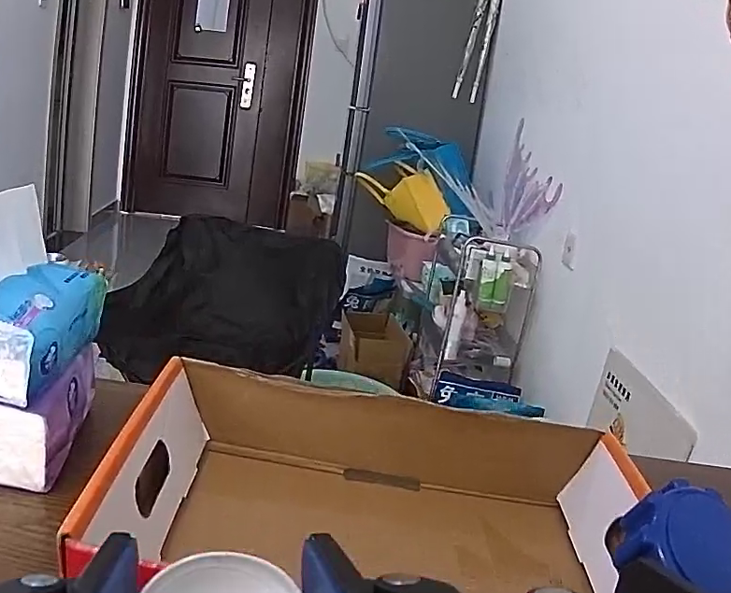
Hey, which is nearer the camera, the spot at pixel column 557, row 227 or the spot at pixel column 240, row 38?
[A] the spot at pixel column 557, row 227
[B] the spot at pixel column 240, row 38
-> A
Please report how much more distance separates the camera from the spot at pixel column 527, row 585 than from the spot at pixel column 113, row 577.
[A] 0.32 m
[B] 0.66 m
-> A
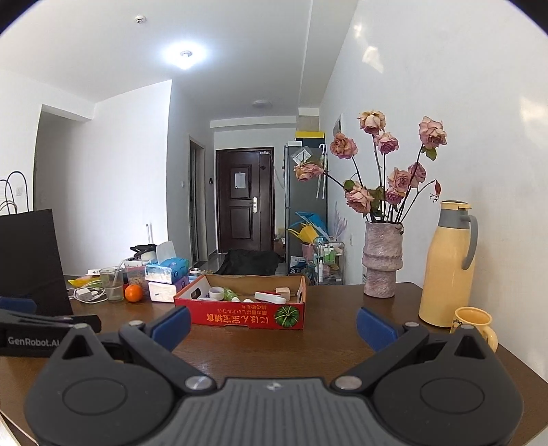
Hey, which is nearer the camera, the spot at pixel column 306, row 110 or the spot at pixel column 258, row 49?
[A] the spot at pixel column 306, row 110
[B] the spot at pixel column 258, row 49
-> B
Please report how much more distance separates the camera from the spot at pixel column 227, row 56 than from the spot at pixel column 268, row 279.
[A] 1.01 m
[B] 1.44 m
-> B
